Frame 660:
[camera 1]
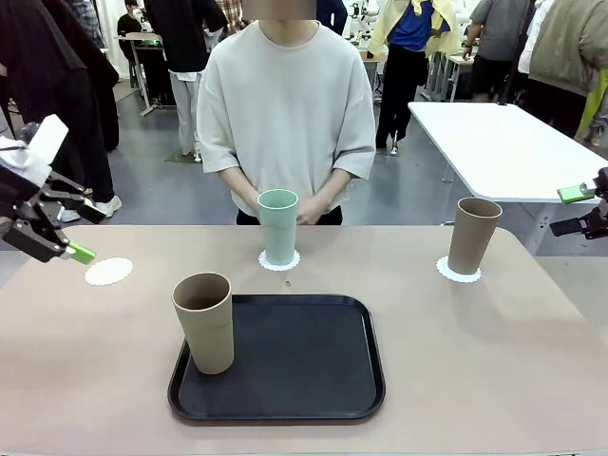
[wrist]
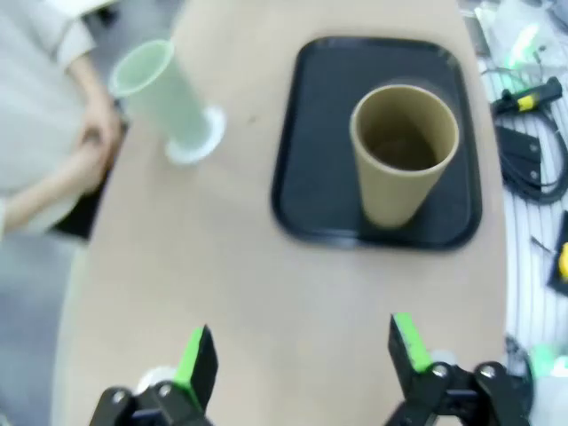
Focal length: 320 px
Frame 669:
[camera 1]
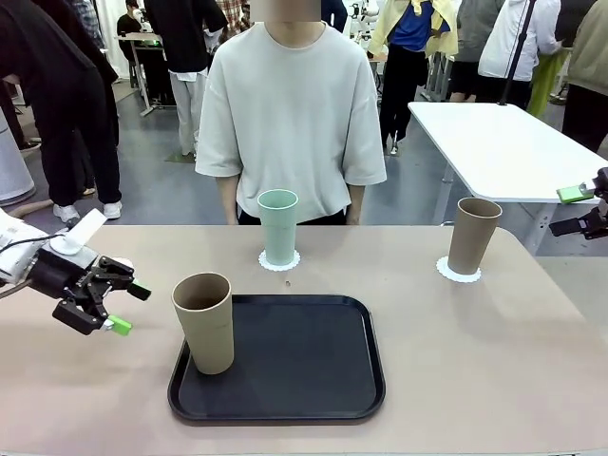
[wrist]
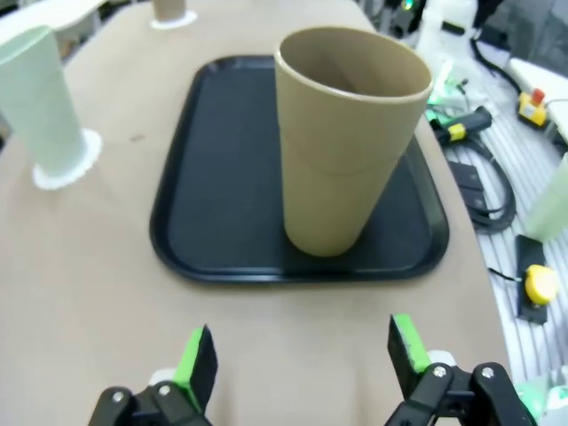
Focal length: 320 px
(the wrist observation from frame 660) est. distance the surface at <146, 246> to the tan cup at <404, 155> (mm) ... 356
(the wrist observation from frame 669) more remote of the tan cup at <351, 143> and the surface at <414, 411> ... tan cup at <351, 143>
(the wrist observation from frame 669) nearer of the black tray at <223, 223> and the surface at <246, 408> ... surface at <246, 408>
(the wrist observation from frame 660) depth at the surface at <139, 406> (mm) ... 85
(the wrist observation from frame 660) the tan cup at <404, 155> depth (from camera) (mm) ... 330
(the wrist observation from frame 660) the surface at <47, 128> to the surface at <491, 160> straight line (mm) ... 751
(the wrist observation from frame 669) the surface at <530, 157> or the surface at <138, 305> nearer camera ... surface at <138, 305>
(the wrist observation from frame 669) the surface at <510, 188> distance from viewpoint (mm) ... 505
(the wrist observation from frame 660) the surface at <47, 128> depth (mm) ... 489
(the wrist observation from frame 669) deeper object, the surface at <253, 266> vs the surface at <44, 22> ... surface at <44, 22>
